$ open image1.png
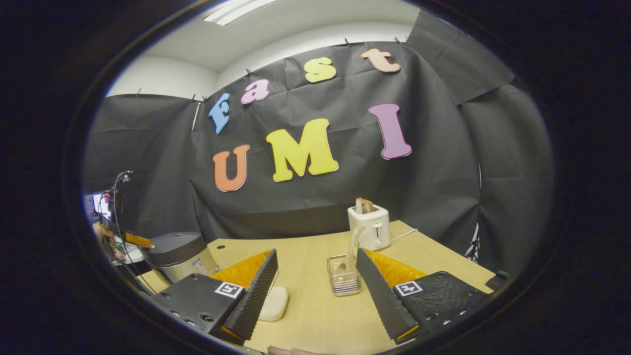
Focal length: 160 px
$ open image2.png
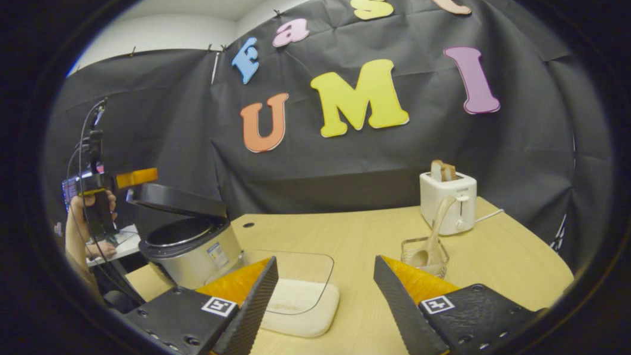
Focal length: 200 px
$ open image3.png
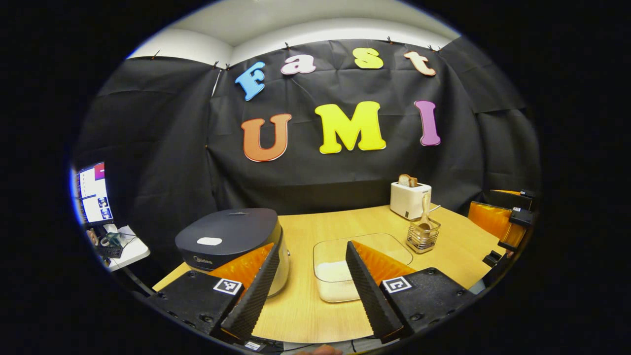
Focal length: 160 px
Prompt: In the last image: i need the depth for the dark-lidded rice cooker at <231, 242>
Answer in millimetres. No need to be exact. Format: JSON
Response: {"estimate_mm": 203}

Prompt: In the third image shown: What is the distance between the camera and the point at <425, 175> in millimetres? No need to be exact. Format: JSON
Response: {"estimate_mm": 685}

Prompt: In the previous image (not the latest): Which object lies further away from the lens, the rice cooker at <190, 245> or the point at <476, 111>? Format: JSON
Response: {"estimate": "point at <476, 111>"}

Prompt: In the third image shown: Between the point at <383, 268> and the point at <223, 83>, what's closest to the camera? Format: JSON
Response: {"estimate": "point at <383, 268>"}

